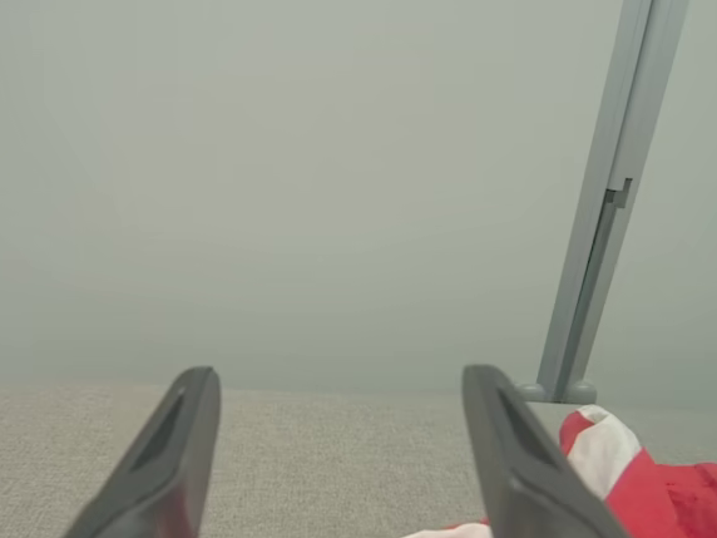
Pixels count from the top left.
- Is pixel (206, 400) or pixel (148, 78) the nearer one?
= pixel (206, 400)
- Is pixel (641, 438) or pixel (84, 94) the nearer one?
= pixel (641, 438)
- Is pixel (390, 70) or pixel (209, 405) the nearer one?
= pixel (209, 405)
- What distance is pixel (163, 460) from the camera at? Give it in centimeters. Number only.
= 8.2
